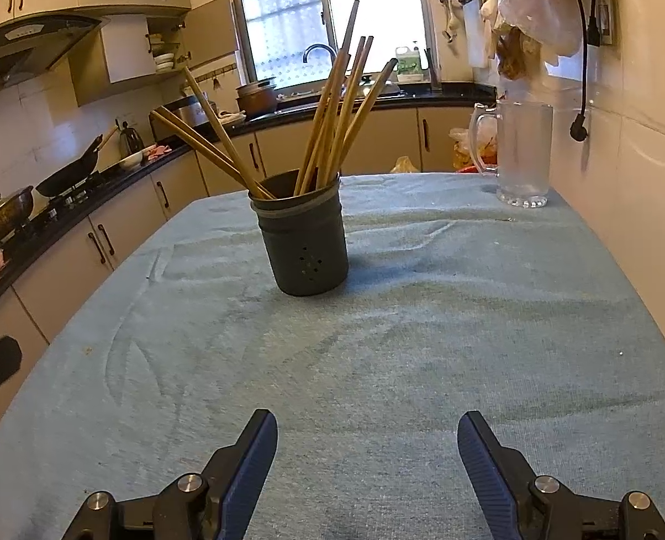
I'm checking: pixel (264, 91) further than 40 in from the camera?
yep
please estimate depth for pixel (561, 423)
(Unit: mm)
155 mm
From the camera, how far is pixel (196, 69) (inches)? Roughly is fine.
71 in
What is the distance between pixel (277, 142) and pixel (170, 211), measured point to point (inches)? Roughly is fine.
22 in
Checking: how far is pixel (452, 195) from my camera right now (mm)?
466 mm
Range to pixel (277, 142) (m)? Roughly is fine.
1.48 m
